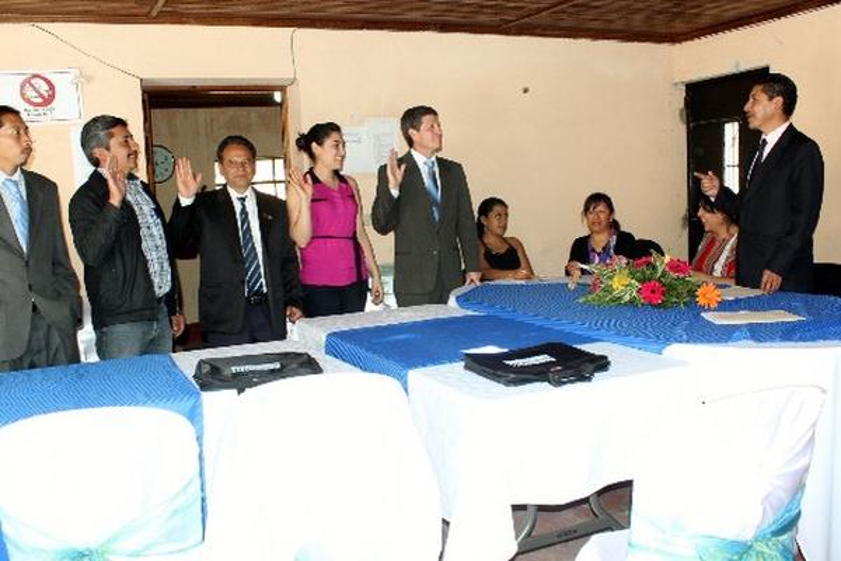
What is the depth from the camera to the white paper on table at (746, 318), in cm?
268.9
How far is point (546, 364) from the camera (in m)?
2.126
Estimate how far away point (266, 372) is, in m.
2.248
